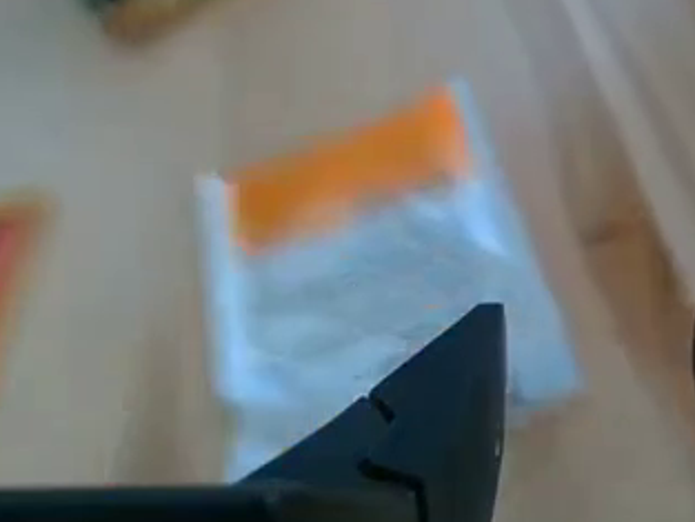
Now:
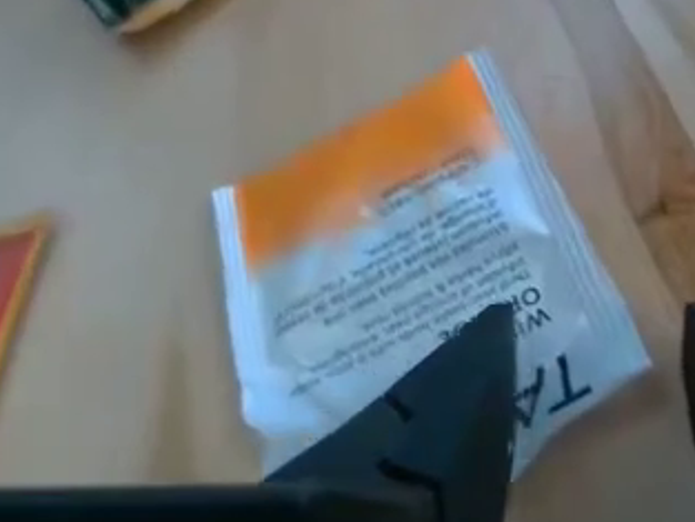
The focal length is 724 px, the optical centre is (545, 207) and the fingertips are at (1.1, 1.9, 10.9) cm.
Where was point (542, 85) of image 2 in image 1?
[510, 117]
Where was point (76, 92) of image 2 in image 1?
[67, 76]
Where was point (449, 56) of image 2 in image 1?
[429, 83]
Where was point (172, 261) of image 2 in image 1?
[160, 248]
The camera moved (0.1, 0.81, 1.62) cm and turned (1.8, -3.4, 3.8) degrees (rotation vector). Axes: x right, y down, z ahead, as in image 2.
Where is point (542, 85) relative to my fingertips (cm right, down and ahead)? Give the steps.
Match in image 1: (510, 117)
Lens distortion: small
Without the rotation = (510, 117) rotated by (-1.8, 3.4, -3.8) degrees = (548, 141)
Shift in y = 141 - 85 = 56 px
Pixels from centre = 141 - 207 = -66 px
Depth = (focal length * move down - pixels from centre * move ahead) / shift = (724 * 0.81 - (-66) * 1.62) / 56 = (586.44 - (-106.92)) / 56 = 693.36 / 56 = 12.4 cm
Right of the camera = (x - centre x) * depth / focal length = (542 - 545) * 12.4 / 724 = -0.1 cm
Down from the camera = (y - centre y) * depth / focal length = (85 - 207) * 12.4 / 724 = -2.1 cm
From the fingertips = (right, down, depth) - fingertips = (-0.1, -2.1, 12.4) - (1.1, 1.9, 10.9) = (-1.2, -4.0, 1.5) cm
Between the fingers? no
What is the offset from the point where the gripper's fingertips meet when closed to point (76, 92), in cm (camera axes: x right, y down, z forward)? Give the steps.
Match in image 1: (67, 76)
Lens distortion: small
Without the rotation = (67, 76) rotated by (-1.8, 3.4, -3.8) degrees = (122, 133)
Shift in x = 122 - 76 = 46 px
Pixels from centre = 122 - 545 = -423 px
Depth = (focal length * move right - pixels from centre * move ahead) / shift = (724 * 0.1 - (-423) * 1.62) / 46 = (72.4 - (-685.26)) / 46 = 757.66 / 46 = 16.5 cm
Right of the camera = (x - centre x) * depth / focal length = (76 - 545) * 16.5 / 724 = -10.7 cm
Down from the camera = (y - centre y) * depth / focal length = (92 - 207) * 16.5 / 724 = -2.6 cm
From the fingertips = (right, down, depth) - fingertips = (-10.7, -2.6, 16.5) - (1.1, 1.9, 10.9) = (-11.8, -4.5, 5.6) cm
Between the fingers? no
